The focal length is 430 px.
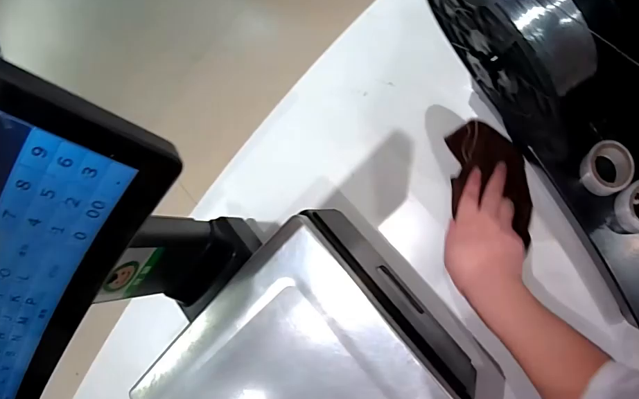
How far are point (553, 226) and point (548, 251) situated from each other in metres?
0.031

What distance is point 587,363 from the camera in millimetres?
334

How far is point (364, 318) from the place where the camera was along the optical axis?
385 mm

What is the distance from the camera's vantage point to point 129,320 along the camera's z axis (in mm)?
731

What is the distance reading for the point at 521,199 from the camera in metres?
0.475

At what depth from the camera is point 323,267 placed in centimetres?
40.5

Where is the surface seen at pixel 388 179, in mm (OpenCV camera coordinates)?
(89, -26, 546)

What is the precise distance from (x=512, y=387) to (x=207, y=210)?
0.504m

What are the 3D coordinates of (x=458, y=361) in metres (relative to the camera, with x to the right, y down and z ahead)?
(0.150, 0.177, 0.424)

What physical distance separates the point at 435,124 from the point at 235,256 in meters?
0.310

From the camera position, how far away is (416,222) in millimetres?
530

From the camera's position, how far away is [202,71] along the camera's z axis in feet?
6.368

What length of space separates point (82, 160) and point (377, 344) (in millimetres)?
294

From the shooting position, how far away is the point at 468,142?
0.504 m

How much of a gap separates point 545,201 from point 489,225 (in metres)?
0.094

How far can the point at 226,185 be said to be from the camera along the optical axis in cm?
63.1

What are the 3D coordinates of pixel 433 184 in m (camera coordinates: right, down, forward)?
(0.144, -0.020, 0.526)
